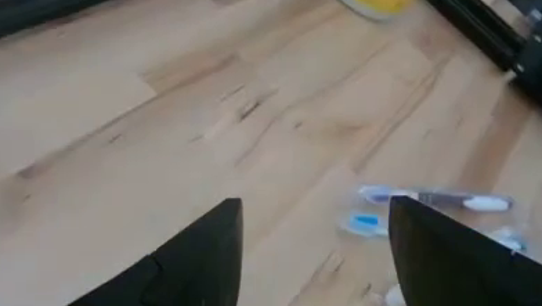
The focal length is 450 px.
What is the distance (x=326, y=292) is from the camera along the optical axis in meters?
0.32

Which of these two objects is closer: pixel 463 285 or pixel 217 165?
pixel 463 285

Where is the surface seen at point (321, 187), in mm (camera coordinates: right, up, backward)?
(40, -27, -360)

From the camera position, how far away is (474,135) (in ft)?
1.57

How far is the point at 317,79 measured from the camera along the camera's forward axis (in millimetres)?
421

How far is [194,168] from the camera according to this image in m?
0.32

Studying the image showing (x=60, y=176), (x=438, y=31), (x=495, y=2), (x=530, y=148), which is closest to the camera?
(x=60, y=176)

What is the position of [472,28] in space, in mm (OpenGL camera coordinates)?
(266, 164, -575)

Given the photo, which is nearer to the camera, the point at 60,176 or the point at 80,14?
the point at 60,176

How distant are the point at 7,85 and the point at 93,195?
0.10 meters

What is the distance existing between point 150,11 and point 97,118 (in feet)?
0.39

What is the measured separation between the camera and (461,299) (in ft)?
0.24

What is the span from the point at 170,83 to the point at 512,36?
487mm

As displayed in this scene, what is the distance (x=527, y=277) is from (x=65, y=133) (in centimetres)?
29.0

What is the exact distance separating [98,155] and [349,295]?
19.8 cm

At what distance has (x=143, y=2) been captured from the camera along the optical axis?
1.252 ft

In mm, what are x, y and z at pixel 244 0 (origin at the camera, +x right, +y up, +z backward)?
(-27, 150, -435)

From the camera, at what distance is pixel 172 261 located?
0.07 meters

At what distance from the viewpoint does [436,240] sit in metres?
0.08

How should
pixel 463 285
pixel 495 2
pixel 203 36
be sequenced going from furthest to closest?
pixel 495 2, pixel 203 36, pixel 463 285

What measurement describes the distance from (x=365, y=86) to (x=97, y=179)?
0.27 m

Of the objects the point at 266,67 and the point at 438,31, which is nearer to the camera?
the point at 266,67

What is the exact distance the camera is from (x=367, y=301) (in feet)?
1.07
